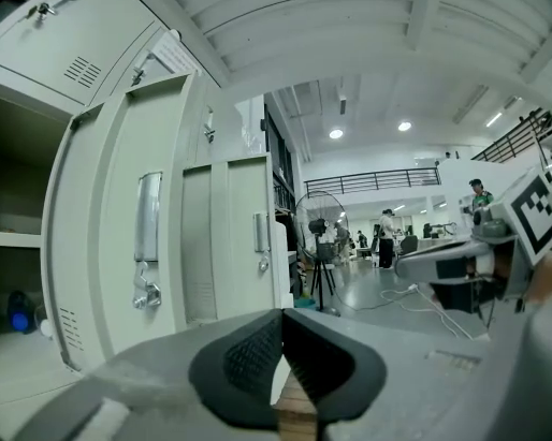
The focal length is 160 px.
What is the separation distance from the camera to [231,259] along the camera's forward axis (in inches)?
14.53

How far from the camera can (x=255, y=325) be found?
0.079m

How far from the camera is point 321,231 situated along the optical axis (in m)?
1.768

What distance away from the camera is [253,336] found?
0.070 metres

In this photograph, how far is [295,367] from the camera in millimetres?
81

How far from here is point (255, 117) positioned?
2.260m

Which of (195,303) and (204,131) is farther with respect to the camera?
(204,131)

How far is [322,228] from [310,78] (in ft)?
5.033

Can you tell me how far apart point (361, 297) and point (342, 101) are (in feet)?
16.103

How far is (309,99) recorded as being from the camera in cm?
409.9

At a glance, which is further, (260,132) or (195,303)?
(260,132)

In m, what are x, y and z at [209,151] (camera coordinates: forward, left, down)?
(0.540, 0.238, -0.250)

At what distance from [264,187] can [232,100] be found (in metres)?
1.713

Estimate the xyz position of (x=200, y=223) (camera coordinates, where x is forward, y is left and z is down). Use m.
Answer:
(0.396, 0.195, 0.008)

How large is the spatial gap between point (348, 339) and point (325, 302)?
2349 millimetres

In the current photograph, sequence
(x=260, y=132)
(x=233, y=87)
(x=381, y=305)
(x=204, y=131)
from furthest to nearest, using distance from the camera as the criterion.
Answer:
(x=260, y=132) > (x=381, y=305) > (x=233, y=87) > (x=204, y=131)

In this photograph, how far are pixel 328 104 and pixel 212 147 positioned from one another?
17.200ft

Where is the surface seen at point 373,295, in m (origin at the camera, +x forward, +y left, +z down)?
(1.999, -1.401, 1.078)

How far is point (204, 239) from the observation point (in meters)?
0.387

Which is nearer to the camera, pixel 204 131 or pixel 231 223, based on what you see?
pixel 231 223

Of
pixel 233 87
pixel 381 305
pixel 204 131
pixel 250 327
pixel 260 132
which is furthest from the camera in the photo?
pixel 260 132

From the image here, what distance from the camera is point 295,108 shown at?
14.263 ft

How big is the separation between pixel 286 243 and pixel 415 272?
3.385 ft
